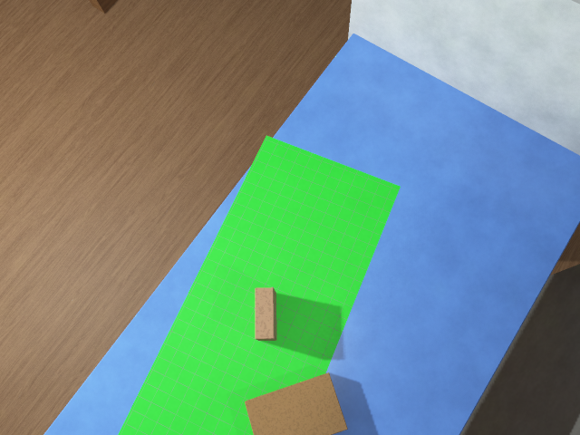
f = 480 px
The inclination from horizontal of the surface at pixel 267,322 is 0°.
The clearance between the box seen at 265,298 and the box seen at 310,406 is 7.2 centimetres.
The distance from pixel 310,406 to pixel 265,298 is 17.4 centimetres.
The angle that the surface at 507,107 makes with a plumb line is 0°.
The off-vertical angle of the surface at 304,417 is 90°.
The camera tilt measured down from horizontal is 73°.
